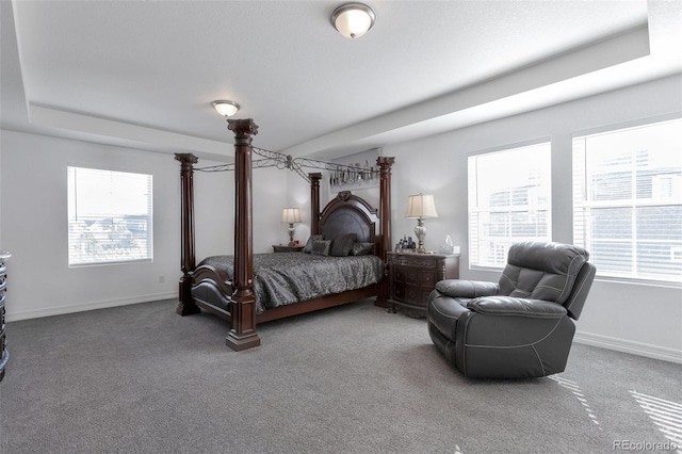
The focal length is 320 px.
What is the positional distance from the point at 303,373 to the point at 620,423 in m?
2.10

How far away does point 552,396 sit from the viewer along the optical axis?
7.34 ft

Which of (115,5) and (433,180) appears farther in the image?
(433,180)

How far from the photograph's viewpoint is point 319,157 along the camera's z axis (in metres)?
5.96

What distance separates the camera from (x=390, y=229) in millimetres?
5062

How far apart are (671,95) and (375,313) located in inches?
148

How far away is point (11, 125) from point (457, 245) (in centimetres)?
584

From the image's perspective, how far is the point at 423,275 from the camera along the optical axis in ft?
13.6

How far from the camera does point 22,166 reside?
432cm

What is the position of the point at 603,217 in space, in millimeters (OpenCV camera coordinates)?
(2627, -91, 3246)

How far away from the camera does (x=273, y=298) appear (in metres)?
3.59

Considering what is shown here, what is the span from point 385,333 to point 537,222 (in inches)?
84.6

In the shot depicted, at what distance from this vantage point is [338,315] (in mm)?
4375

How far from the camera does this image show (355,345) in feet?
10.7

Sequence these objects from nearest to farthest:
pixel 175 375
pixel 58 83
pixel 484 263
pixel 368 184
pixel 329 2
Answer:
pixel 329 2
pixel 175 375
pixel 58 83
pixel 484 263
pixel 368 184

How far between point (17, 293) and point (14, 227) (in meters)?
0.87

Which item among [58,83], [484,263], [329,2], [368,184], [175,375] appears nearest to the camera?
[329,2]

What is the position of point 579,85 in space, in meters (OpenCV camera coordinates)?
(2.20, -1.30, 2.99)

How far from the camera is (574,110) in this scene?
11.1ft

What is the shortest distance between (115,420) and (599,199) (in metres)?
4.44

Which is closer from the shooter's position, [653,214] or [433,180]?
[653,214]

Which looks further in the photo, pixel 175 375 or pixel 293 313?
pixel 293 313

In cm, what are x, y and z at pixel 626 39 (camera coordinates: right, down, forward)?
(223, -146, 254)
